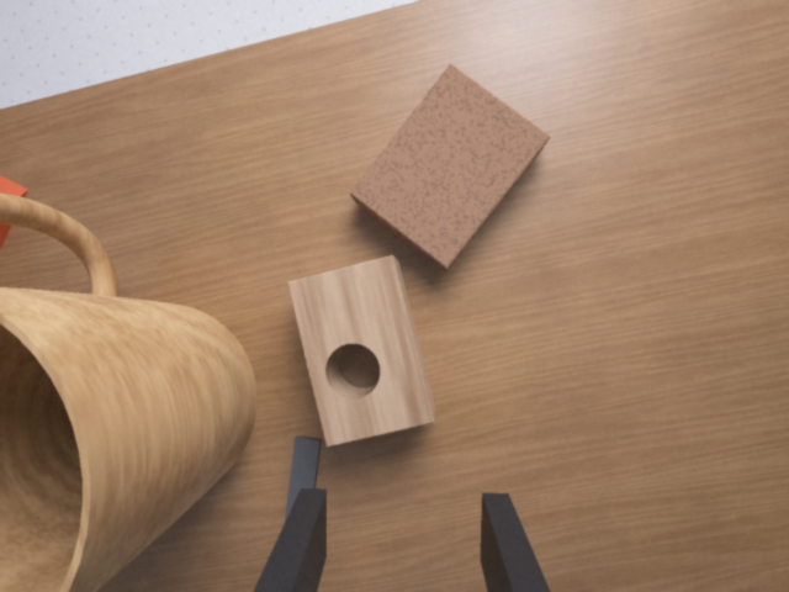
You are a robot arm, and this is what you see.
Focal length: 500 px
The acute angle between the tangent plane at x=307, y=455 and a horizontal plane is 0 deg.
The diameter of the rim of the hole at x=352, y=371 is 22 millimeters.
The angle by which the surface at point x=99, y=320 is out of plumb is 1 deg.
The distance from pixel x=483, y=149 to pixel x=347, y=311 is 86 millimeters.
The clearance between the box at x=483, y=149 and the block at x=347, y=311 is 9 millimeters.
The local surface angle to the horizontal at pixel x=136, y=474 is 89 deg.
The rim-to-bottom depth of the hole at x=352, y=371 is 26 millimeters.
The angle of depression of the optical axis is 85 deg.
